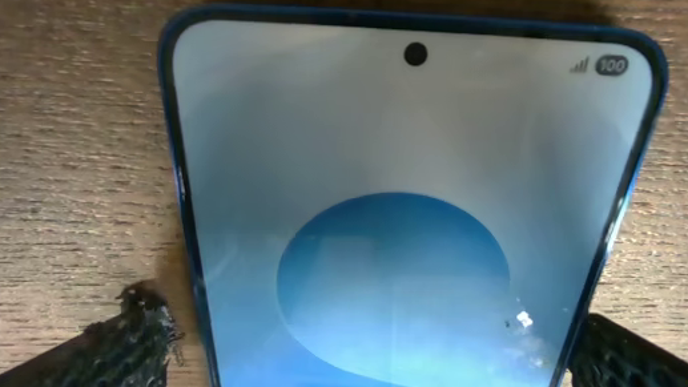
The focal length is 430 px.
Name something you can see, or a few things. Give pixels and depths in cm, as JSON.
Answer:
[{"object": "phone", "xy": [403, 168], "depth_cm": 7.1}]

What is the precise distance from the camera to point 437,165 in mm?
70

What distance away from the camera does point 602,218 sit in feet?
0.241

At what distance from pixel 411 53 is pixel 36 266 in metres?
0.090

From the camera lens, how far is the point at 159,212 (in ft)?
0.293

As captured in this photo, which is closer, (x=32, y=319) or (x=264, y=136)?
(x=264, y=136)

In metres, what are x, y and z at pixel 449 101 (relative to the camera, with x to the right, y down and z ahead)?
(0.016, -0.014, 0.065)

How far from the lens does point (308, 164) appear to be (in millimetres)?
72

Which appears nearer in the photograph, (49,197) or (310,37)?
(310,37)

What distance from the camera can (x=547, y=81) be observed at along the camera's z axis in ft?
0.206

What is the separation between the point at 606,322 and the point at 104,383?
0.326 feet

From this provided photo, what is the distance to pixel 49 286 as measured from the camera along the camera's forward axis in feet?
0.326

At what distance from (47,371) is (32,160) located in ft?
0.130

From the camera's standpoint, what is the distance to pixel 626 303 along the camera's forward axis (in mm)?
93

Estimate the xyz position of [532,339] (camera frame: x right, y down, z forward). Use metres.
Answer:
(0.039, 0.030, 0.087)

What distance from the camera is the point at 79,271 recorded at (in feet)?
0.319

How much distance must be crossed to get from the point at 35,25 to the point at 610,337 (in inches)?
4.71
